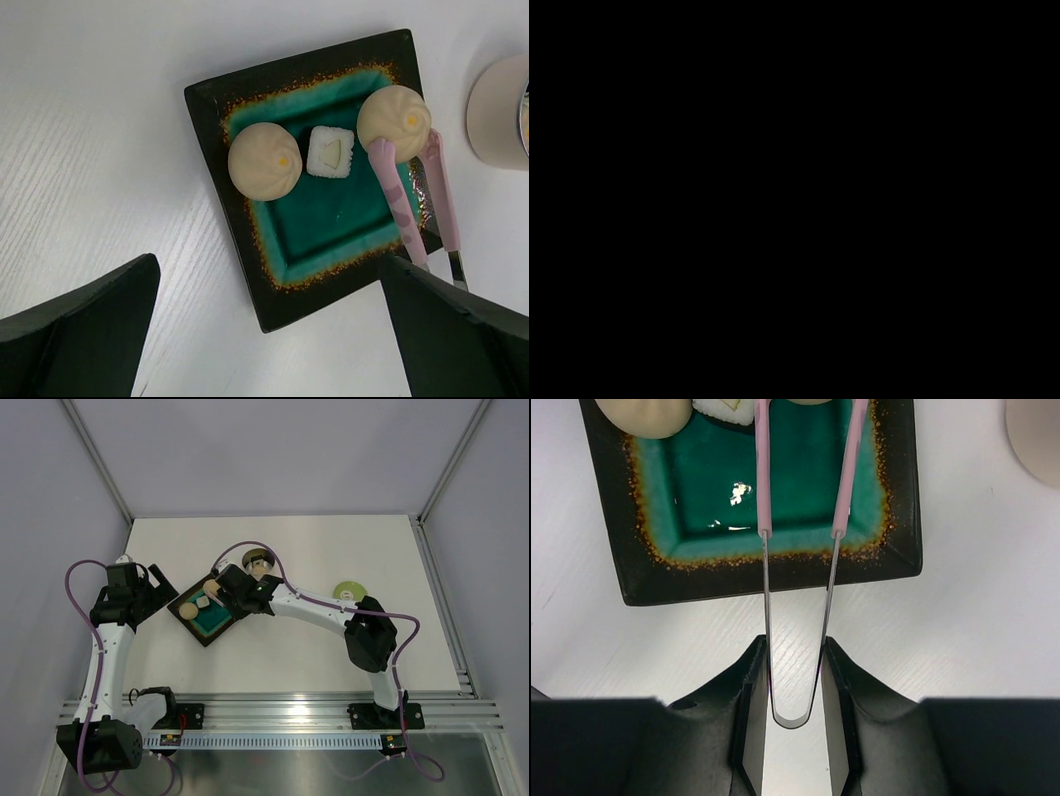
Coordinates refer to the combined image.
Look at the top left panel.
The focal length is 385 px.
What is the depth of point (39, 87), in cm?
25.4
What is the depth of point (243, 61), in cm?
30.0
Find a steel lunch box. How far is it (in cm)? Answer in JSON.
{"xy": [497, 113], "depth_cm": 36.0}
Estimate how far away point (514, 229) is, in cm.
44.5
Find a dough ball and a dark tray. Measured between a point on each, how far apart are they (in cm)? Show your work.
Dough ball: pixel (394, 122), depth ~ 28.9 cm
Dark tray: pixel (216, 102), depth ~ 27.9 cm
Offset in the image plane ~ 13.3 cm
Depth offset = 28.9 - 27.9 = 1.0 cm
Distance = sqrt(offset in the image plane**2 + depth offset**2) = sqrt(13.3**2 + 1.0**2) = 13.3 cm
